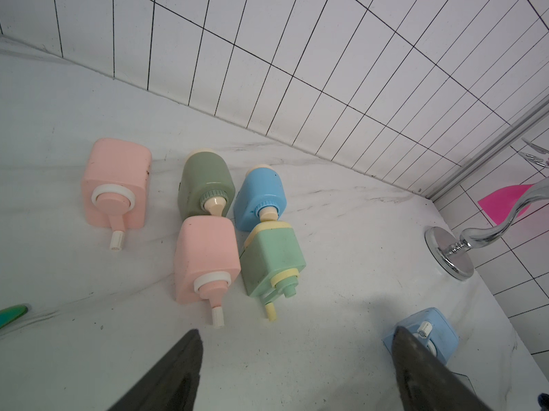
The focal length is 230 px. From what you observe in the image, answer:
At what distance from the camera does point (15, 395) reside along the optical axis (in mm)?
181

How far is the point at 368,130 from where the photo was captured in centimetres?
61.1

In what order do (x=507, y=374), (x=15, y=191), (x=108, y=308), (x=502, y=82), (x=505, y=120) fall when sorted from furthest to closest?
(x=505, y=120) → (x=502, y=82) → (x=507, y=374) → (x=15, y=191) → (x=108, y=308)

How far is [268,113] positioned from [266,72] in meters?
0.09

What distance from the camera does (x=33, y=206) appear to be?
26.0 centimetres

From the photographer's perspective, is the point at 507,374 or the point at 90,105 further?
the point at 507,374

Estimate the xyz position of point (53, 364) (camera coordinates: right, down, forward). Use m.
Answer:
(-0.177, 0.120, 0.197)

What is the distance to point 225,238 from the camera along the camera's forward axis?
248 mm

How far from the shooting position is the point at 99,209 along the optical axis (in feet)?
0.79

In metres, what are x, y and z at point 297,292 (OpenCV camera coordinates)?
(0.036, 0.120, 0.338)

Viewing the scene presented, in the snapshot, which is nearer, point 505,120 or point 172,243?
point 172,243

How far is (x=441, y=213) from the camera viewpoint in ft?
2.62

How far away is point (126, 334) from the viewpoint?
22.8 cm

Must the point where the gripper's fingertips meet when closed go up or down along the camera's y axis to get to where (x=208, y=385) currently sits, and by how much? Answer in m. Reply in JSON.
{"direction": "down", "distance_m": 0.115}

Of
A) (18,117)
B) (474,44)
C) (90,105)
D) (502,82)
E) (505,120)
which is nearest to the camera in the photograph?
(18,117)

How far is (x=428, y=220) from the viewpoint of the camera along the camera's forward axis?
2.315 ft

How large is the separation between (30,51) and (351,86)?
578 millimetres

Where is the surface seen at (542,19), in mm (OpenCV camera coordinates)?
(573, -375, 460)

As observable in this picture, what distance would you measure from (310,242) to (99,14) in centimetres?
50.4

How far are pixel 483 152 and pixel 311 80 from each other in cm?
62.7

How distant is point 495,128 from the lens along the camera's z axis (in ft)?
2.13

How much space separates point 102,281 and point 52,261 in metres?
0.05

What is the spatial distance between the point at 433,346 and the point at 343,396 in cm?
13.1

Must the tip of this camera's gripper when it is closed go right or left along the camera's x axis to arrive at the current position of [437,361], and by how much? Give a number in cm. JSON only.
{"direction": "right", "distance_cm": 4.6}

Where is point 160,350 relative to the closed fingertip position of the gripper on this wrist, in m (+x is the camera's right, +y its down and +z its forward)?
(-0.115, 0.081, 0.136)

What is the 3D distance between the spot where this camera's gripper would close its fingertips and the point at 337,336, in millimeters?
273

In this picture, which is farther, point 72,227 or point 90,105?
point 90,105
